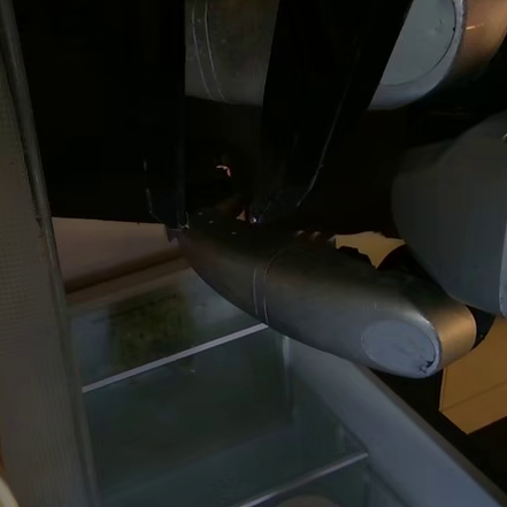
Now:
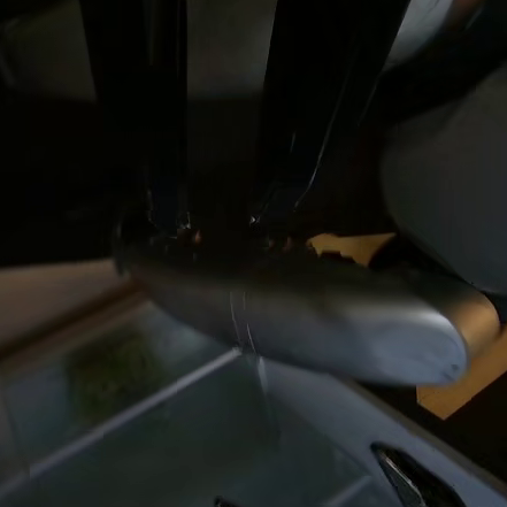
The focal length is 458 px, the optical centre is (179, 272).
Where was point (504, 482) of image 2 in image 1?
[481, 470]
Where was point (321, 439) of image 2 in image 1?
[329, 415]
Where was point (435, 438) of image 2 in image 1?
[428, 424]
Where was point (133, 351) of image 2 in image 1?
[172, 309]
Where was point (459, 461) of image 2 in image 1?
[446, 447]
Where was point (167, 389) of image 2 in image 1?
[196, 346]
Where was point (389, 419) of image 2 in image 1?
[391, 402]
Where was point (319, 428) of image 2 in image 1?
[329, 404]
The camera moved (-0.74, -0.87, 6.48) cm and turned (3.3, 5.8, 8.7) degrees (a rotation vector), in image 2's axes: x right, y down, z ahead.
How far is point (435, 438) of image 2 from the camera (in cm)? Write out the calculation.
Match in image 1: (428, 424)
Lens distortion: small
Corrected for the turn = (428, 424) rotated by (-3.3, -5.8, -8.7) degrees = (396, 410)
Disparity in x = 396 - 435 = -39 px
Pixels from centre = 396 - 179 = 217 px
Depth = (focal length * move right - pixels from centre * move ahead) / disparity = (458 * (-0.74) - 217 * 6.48) / (-39) = (-338.92 - 1406.16) / (-39) = -1745.08 / (-39) = 44.7 cm
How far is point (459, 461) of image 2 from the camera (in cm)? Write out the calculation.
Match in image 1: (446, 447)
Lens distortion: small
Corrected for the turn = (446, 447) rotated by (-3.3, -5.8, -8.7) degrees = (416, 429)
Disparity in x = 416 - 459 = -43 px
Pixels from centre = 416 - 179 = 237 px
Depth = (focal length * move right - pixels from centre * move ahead) / disparity = (458 * (-0.74) - 237 * 6.48) / (-43) = (-338.92 - 1535.76) / (-43) = -1874.68 / (-43) = 43.6 cm
